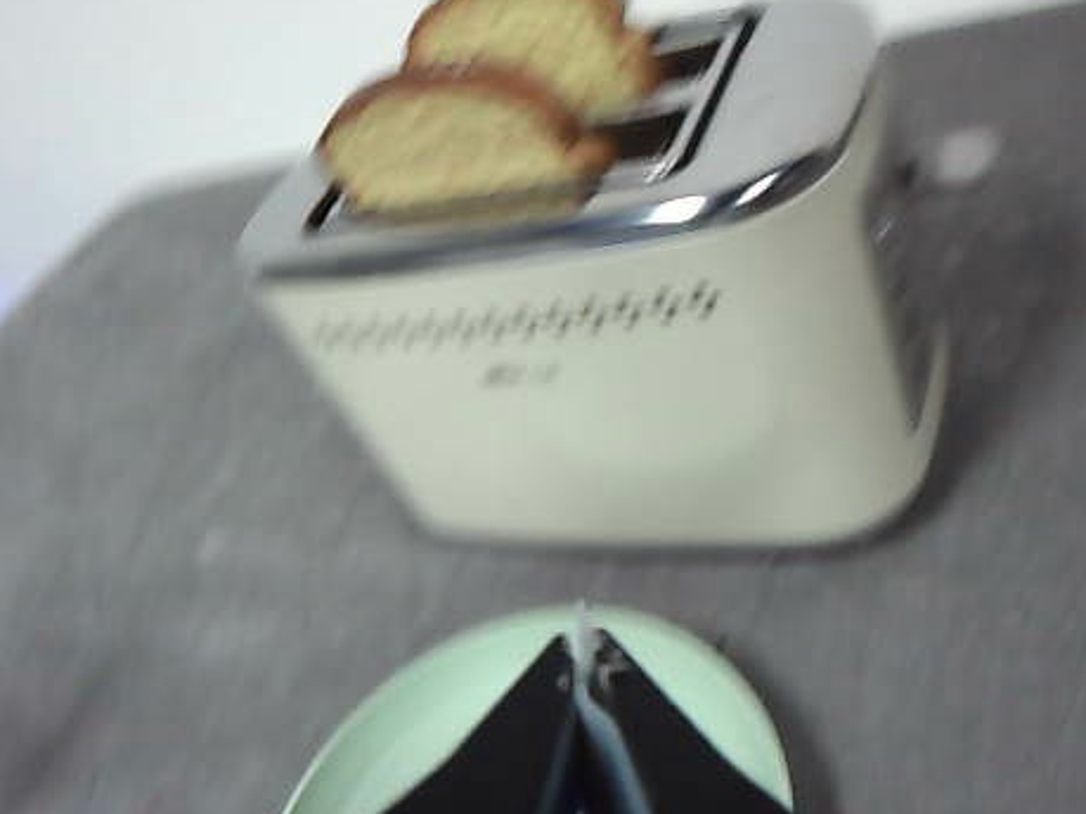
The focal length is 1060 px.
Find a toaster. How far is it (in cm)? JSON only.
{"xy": [694, 358], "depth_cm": 36.3}
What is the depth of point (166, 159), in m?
1.018
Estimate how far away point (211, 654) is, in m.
0.534
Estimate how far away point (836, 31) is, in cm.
36.7
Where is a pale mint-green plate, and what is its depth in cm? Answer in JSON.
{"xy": [410, 725], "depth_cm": 43.2}
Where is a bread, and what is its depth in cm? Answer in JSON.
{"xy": [547, 20], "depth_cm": 38.9}
